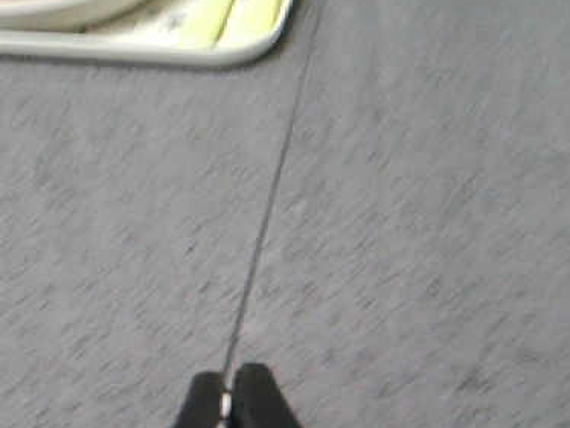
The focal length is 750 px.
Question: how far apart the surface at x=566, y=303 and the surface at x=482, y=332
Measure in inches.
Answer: 1.4 inches.

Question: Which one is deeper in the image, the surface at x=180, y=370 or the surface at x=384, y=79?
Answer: The surface at x=384, y=79.

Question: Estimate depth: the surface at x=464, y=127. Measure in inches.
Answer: 14.9 inches.

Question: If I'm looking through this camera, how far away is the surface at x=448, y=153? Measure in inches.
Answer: 14.3 inches.

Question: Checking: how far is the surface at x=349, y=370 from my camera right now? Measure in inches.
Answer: 10.4 inches.

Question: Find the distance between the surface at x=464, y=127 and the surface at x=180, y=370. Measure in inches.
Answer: 7.7 inches.

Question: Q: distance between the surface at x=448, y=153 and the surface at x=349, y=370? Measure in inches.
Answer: 5.5 inches.

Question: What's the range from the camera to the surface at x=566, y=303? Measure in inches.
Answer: 11.3 inches.

